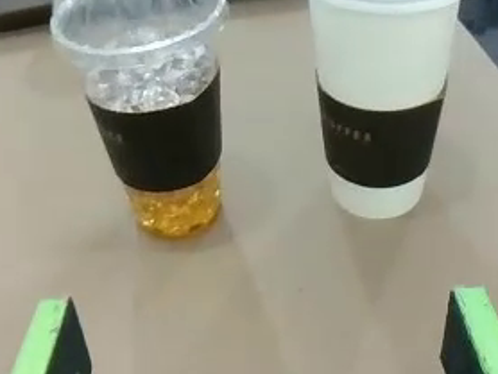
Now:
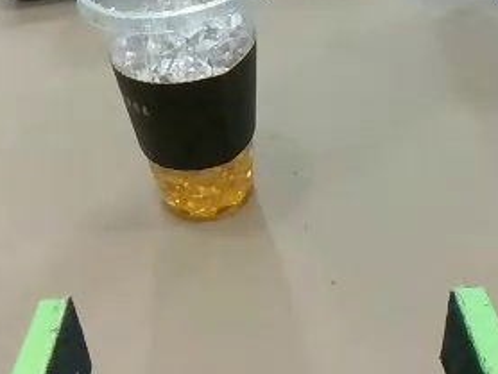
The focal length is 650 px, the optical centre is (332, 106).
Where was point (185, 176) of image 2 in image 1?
[158, 197]
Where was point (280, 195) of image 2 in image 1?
[247, 211]
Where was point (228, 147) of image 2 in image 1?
[198, 169]
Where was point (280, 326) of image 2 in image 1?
[253, 332]
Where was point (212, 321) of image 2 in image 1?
[190, 330]
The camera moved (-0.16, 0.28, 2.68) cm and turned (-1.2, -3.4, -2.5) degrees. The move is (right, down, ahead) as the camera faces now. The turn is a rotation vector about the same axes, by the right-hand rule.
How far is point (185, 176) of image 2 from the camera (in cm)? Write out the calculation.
Match in image 1: (158, 197)
Lens distortion: too large to triangulate
Depth ~ 33.9 cm
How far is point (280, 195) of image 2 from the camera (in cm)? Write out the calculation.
Match in image 1: (247, 211)
Lens distortion: small
Corrected for the turn = (247, 211) rotated by (1.2, 3.4, 2.5) degrees = (282, 194)
Parallax in x = 282 - 280 = 2 px, too small to triangulate
Depth ~ 38.4 cm
